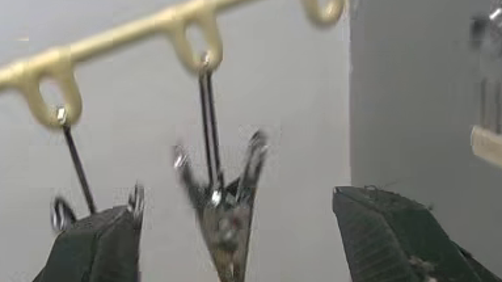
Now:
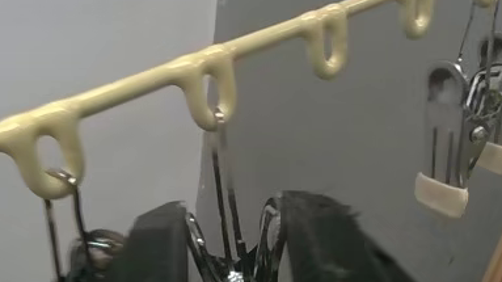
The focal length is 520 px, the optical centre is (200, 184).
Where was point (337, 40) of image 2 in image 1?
moved
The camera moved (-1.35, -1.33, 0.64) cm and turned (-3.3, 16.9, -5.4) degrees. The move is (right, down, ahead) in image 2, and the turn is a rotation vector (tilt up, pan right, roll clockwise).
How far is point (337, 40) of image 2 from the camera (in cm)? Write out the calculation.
Same point in image 1: it moved, so can't triangulate
Estimated depth ~ 15.1 cm
